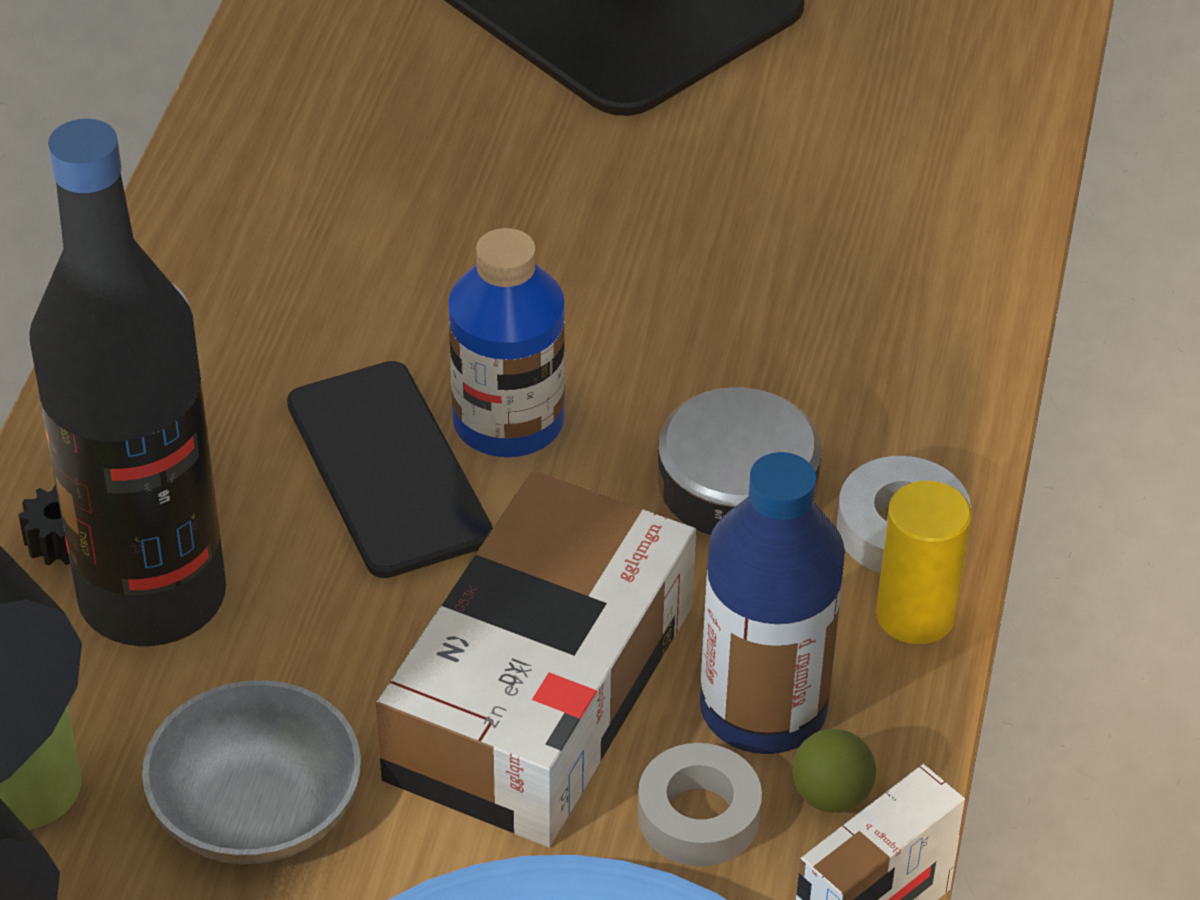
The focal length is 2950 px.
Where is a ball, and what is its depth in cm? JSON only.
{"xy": [834, 770], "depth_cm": 138.6}
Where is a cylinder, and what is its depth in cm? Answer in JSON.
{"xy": [923, 561], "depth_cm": 143.8}
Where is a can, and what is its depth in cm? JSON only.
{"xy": [726, 450], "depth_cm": 152.8}
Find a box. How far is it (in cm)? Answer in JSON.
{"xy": [890, 846], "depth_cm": 131.1}
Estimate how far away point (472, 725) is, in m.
1.369
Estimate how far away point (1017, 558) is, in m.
2.734
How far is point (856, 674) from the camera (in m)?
1.472
